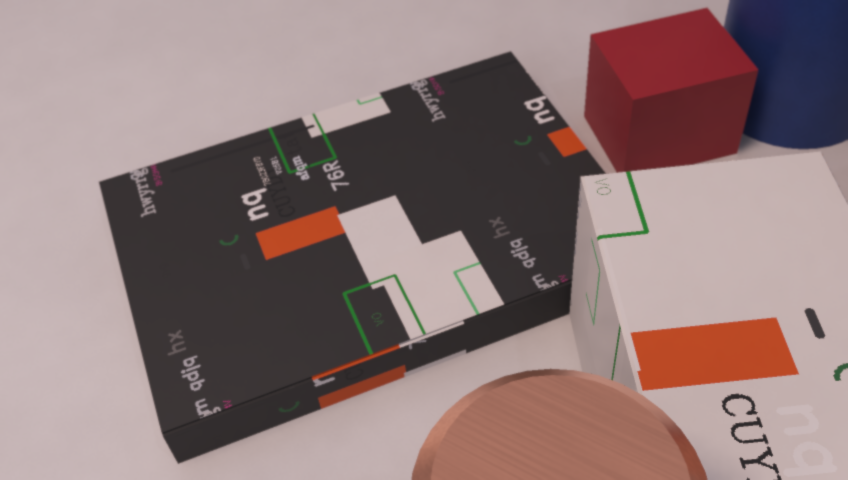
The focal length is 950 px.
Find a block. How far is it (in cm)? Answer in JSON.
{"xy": [668, 92], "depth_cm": 36.2}
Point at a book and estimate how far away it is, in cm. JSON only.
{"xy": [346, 249], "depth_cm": 35.4}
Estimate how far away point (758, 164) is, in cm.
29.2
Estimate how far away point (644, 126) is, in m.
0.37
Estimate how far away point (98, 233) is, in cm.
39.5
